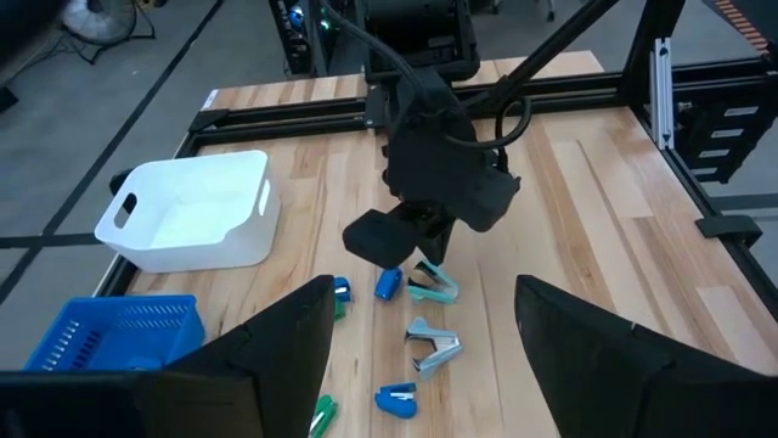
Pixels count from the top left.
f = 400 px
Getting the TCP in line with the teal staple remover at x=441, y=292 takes 0.045 m right and 0.167 m down.
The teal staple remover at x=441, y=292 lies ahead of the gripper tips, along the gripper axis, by 0.289 m.
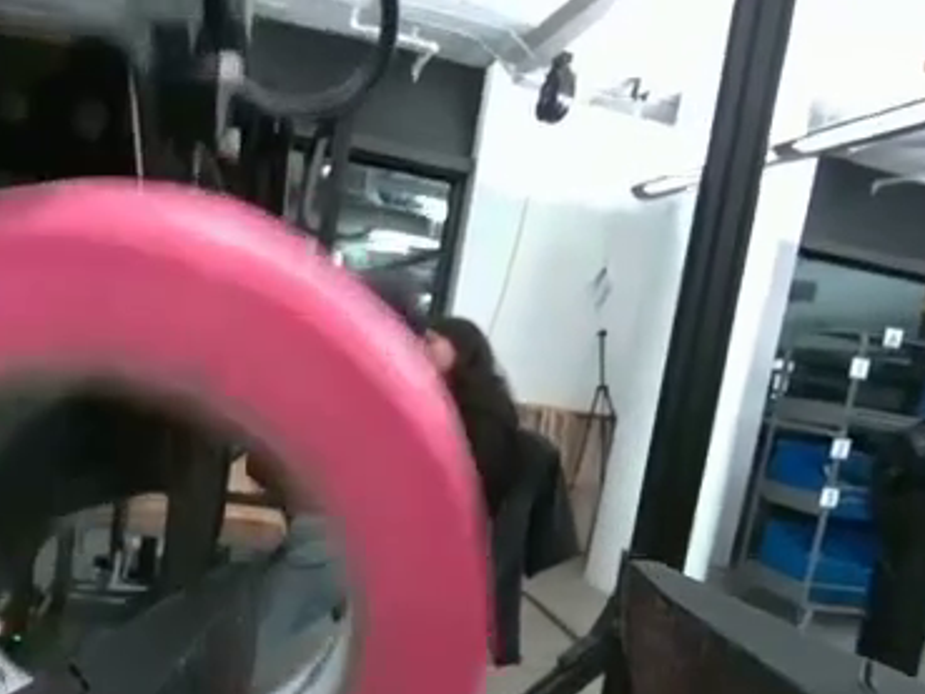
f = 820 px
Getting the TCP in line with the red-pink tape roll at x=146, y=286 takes 0.038 m left and 0.040 m up.
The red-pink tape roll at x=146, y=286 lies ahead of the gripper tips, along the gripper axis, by 0.006 m.
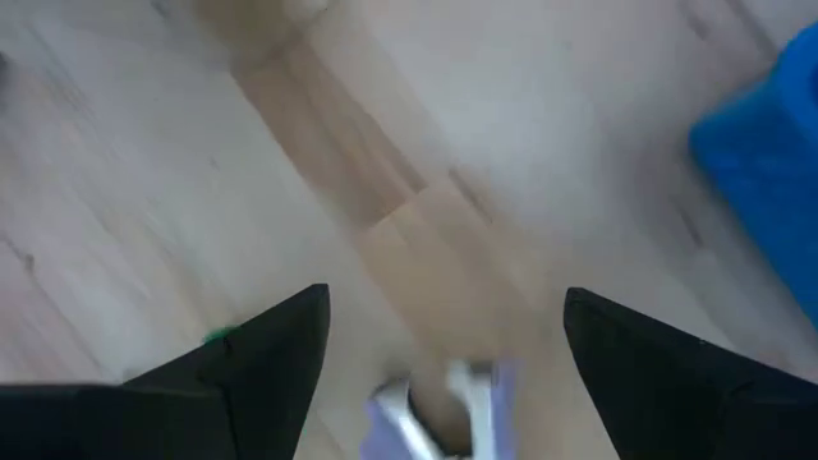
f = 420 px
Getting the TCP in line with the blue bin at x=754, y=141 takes 0.057 m right and 0.044 m up.
